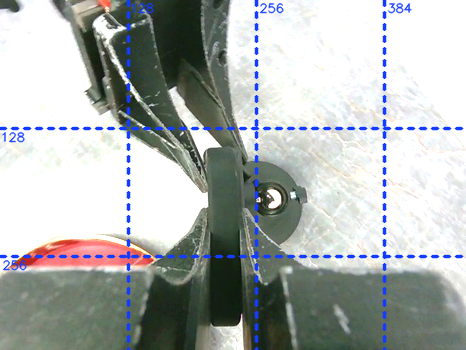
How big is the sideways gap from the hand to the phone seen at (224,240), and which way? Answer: Roughly 0.1 centimeters left.
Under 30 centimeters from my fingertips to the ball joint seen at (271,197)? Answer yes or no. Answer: yes
